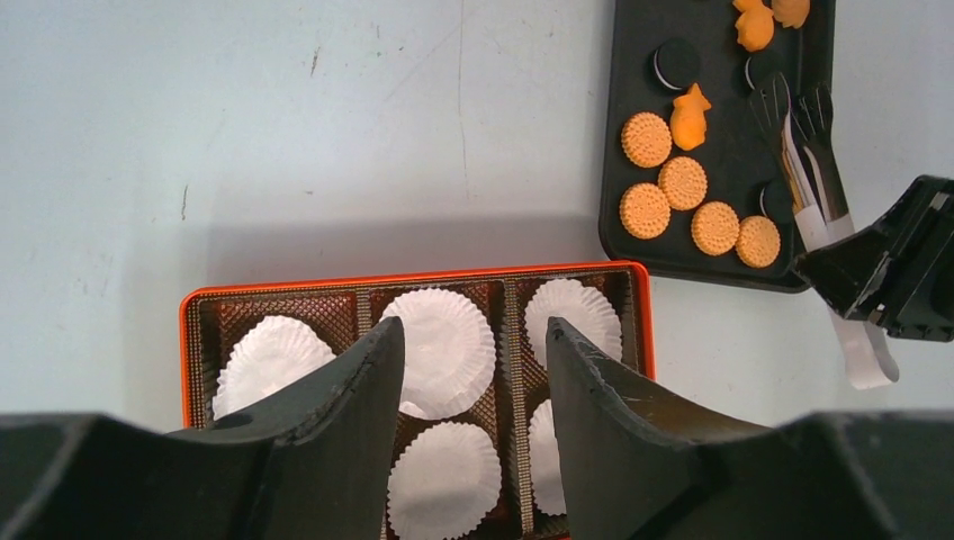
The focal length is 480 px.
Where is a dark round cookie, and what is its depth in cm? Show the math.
Position in the image: (677, 64)
Endpoints: (666, 42), (689, 87)
Size in the image = sqrt((689 - 666)^2 + (87 - 42)^2) = 51 px
Real size ≈ 4.6 cm
Distance from the camera = focal length * real size / size in the image = 480 * 4.6 / 51 = 43.3 cm
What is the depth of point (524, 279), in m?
0.363
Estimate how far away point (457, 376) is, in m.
0.369
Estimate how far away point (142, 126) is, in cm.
33.2
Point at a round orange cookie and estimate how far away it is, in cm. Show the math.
Position in the image: (644, 207)
Endpoints: (645, 183), (645, 239)
Size in the image = 239 - 183 = 56 px
Real size ≈ 4.8 cm
Distance from the camera = focal length * real size / size in the image = 480 * 4.8 / 56 = 41.1 cm
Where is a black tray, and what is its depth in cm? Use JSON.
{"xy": [734, 156], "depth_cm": 46.4}
